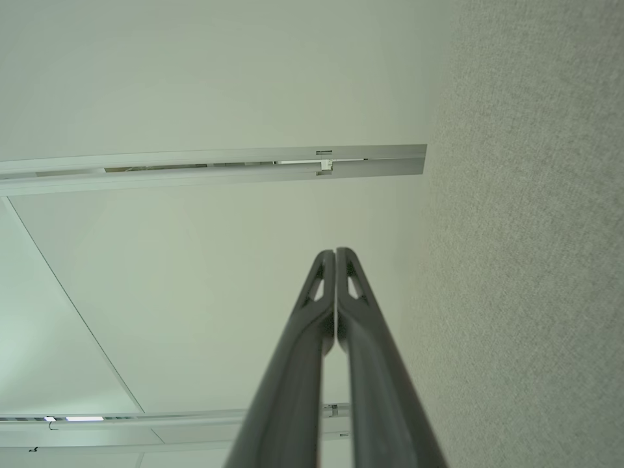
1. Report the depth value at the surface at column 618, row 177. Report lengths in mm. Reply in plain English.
From where the picture was taken, the surface at column 618, row 177 is about 131 mm away.
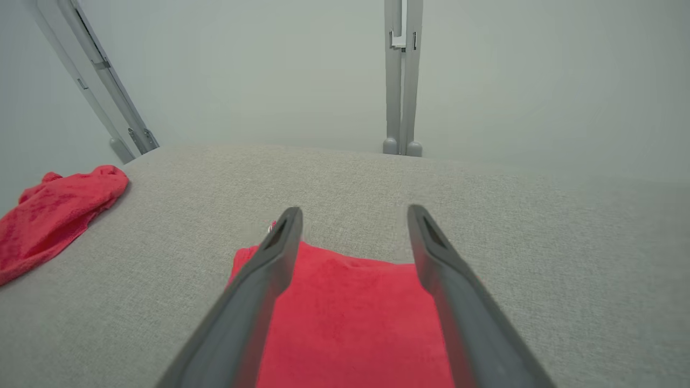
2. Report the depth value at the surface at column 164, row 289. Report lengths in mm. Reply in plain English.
From where the picture was taken, the surface at column 164, row 289 is about 278 mm away.
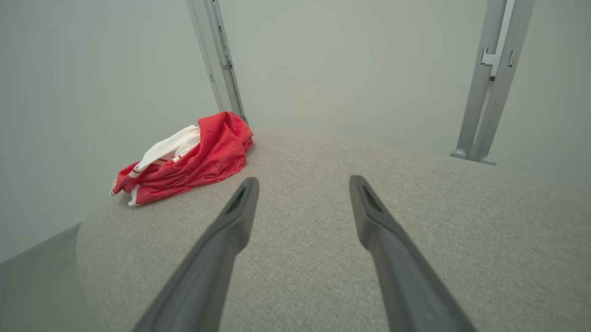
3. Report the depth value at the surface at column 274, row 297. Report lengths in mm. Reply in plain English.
From where the picture was taken, the surface at column 274, row 297 is about 212 mm away.
